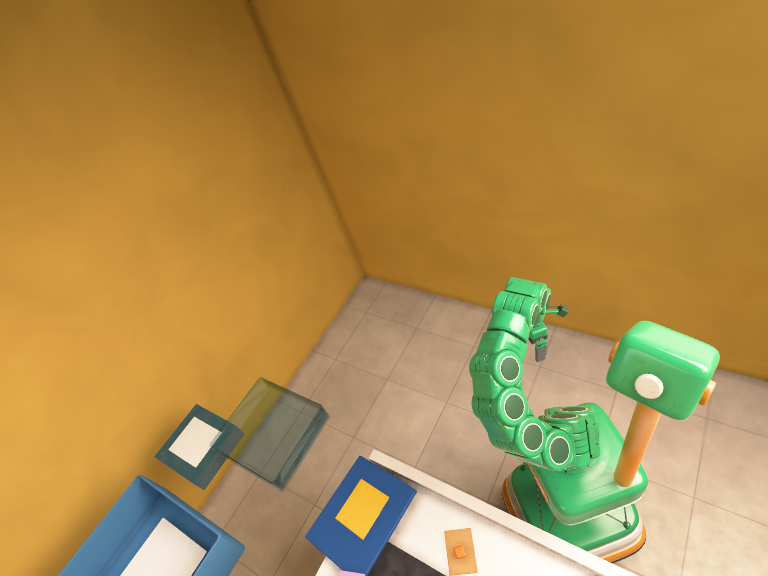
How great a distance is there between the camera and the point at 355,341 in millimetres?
3067

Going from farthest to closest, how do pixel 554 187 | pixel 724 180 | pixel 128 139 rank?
1. pixel 554 187
2. pixel 128 139
3. pixel 724 180

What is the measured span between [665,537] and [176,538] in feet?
6.526

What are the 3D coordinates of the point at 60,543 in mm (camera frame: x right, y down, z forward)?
(-1351, 1067, 1926)

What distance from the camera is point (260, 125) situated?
230.7 cm

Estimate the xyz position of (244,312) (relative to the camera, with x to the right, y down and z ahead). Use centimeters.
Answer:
(-75.8, 13.3, 250.7)

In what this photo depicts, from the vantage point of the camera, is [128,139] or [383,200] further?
[383,200]

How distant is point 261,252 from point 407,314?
1083 mm

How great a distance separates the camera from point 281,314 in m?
2.765

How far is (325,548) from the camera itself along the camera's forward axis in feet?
5.211

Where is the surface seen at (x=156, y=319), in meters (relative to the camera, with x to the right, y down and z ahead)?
(-1.018, 0.141, 2.065)

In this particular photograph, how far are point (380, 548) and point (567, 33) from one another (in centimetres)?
182.2

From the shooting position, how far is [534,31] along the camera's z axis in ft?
5.212

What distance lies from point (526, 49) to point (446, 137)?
541 mm

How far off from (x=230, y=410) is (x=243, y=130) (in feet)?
4.933

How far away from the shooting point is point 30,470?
5.770 ft

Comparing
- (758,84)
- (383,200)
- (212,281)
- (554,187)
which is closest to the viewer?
(758,84)

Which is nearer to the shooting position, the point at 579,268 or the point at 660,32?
the point at 660,32

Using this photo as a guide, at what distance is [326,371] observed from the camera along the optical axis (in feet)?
9.739

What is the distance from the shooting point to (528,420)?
1.015 m

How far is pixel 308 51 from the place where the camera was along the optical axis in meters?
2.133

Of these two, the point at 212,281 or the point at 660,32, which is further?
the point at 212,281

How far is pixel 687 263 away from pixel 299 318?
2.085m
